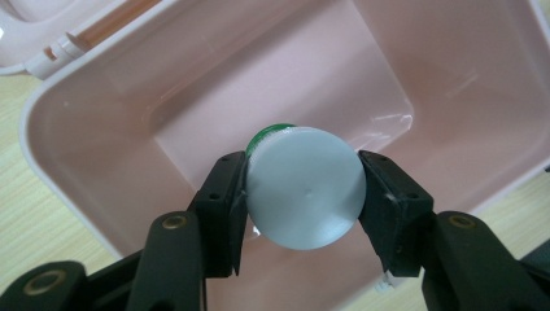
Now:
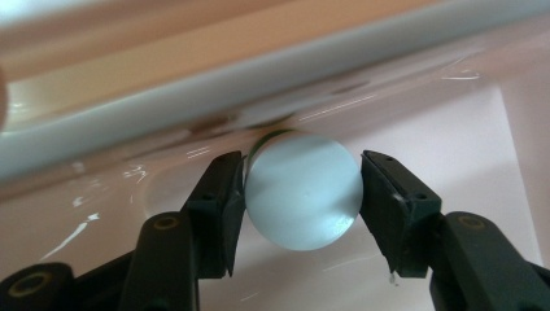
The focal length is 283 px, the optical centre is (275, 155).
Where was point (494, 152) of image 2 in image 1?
[359, 38]
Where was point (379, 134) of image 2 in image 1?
[278, 49]
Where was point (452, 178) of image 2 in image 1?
[335, 63]
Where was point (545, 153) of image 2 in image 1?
[384, 29]
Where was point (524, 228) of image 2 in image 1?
[394, 83]
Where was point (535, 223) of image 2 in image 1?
[399, 78]
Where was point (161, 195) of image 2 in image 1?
[159, 124]
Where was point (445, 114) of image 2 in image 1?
[318, 23]
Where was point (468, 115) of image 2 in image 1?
[334, 20]
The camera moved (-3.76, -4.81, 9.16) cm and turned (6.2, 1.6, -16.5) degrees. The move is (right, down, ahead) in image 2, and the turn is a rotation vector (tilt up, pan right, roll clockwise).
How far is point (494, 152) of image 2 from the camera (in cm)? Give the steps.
Same point in image 1: (359, 38)
Lens distortion: small
With the camera's turn undone = (359, 38) rotated by (-6.2, -1.6, 16.5) degrees = (372, 99)
Parallax in x = 372 - 494 = -122 px
Pixels from centre = 372 - 275 = 97 px
Depth = (focal length * move right - pixels from centre * move ahead) / parallax = (283 * (-3.76) - 97 * 9.16) / (-122) = (-1064.08 - 888.52) / (-122) = -1952.6 / (-122) = 16.0 cm
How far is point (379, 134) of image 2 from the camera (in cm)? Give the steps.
Same point in image 1: (278, 49)
Lens distortion: small
With the camera's turn undone = (278, 49) rotated by (-6.2, -1.6, 16.5) degrees = (295, 86)
Parallax in x = 295 - 379 = -84 px
Pixels from centre = 295 - 275 = 20 px
Depth = (focal length * move right - pixels from centre * move ahead) / parallax = (283 * (-3.76) - 20 * 9.16) / (-84) = (-1064.08 - 183.2) / (-84) = -1247.28 / (-84) = 14.8 cm
